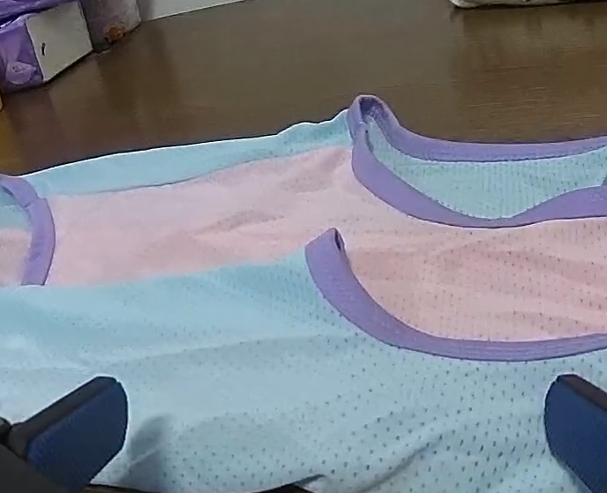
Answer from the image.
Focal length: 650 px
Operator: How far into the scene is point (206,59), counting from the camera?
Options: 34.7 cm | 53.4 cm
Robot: 53.4 cm
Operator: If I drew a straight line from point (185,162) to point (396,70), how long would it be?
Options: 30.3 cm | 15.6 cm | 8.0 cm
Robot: 15.6 cm
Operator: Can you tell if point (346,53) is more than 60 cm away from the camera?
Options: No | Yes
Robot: No
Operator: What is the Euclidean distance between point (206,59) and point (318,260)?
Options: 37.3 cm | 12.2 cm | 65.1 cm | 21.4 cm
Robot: 37.3 cm
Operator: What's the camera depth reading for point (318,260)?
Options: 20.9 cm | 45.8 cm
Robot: 20.9 cm
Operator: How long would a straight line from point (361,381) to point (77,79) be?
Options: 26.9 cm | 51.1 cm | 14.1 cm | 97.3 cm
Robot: 51.1 cm
